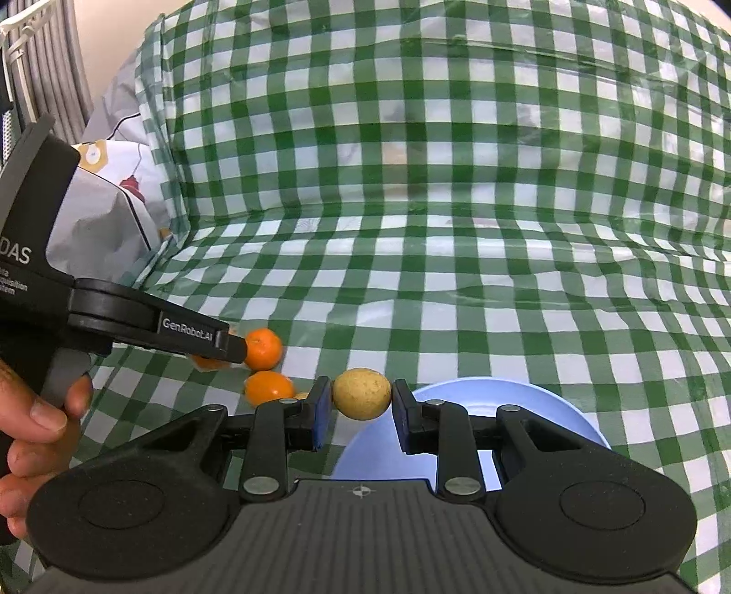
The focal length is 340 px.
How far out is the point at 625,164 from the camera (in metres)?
0.352

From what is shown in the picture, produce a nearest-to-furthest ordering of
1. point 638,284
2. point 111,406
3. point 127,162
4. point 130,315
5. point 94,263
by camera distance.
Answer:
1. point 130,315
2. point 111,406
3. point 638,284
4. point 94,263
5. point 127,162

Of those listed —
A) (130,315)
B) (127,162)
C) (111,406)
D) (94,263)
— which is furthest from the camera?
(127,162)

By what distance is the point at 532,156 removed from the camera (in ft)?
1.285

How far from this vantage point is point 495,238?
39.7cm

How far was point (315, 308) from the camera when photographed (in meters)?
0.351

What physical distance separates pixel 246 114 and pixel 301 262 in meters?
0.243

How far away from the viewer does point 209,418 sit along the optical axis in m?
0.085

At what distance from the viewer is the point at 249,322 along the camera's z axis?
0.343 m

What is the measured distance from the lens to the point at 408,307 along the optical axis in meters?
0.330

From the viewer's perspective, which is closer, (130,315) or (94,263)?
(130,315)

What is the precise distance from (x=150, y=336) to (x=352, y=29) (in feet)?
1.482

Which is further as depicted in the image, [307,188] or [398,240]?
[307,188]

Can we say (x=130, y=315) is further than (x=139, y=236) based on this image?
No

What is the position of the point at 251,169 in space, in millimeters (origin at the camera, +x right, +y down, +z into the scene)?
(-167, -205, 468)

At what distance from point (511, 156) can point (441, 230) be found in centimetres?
14.8

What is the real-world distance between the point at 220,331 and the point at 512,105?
43.7cm

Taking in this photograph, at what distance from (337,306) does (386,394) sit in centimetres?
21.6

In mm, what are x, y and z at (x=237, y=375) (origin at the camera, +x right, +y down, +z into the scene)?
(-116, 66, 300)

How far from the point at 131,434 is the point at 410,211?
43.7cm

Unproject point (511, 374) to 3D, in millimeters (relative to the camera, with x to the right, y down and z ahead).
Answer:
(126, 58, 266)

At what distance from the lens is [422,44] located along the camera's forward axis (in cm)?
33.5

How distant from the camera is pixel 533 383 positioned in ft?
0.841
